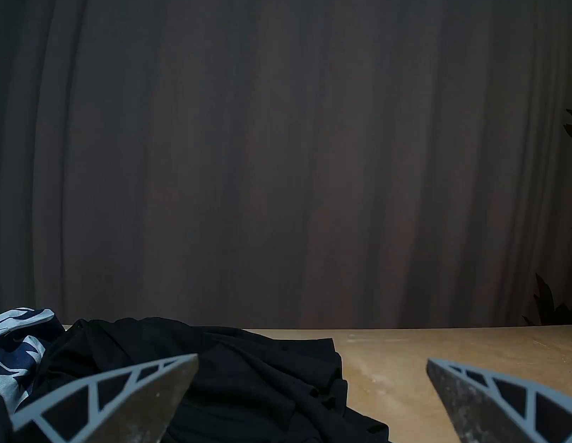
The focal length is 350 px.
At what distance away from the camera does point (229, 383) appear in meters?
0.24

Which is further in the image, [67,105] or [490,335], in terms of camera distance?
[67,105]

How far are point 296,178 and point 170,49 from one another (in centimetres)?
49.4

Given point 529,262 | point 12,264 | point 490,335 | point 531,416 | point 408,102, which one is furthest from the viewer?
point 529,262

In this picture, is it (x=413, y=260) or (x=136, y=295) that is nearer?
(x=136, y=295)

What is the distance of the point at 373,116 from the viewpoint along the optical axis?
106.4 cm

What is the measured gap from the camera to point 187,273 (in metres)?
1.00

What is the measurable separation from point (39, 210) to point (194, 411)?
884mm

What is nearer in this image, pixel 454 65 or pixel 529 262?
pixel 454 65

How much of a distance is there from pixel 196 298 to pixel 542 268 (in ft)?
4.34

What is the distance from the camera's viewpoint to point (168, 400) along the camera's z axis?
94mm

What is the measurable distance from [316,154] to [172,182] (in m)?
0.42

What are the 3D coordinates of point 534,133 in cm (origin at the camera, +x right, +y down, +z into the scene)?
(90.8, -34.5, 116.0)

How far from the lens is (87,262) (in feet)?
3.01

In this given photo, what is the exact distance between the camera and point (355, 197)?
108.5 centimetres

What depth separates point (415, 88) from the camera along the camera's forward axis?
1061 mm

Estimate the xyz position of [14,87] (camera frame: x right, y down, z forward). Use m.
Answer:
(-0.711, -0.363, 0.837)

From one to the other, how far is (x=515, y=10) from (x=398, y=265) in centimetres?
103.3

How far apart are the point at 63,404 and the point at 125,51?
41.09 inches

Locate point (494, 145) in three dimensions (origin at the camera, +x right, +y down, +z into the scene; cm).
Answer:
(72.2, -27.9, 113.6)

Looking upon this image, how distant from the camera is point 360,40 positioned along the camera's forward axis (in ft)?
3.41

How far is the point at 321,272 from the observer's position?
3.594 ft

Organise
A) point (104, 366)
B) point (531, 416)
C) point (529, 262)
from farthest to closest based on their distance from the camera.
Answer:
point (529, 262), point (104, 366), point (531, 416)
